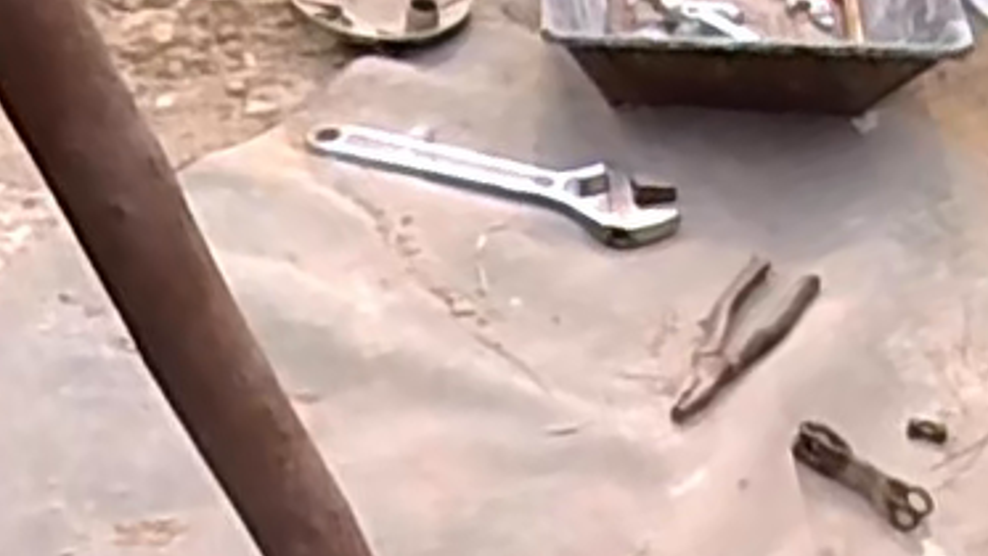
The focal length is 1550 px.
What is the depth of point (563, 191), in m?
1.152
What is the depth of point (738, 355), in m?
1.022
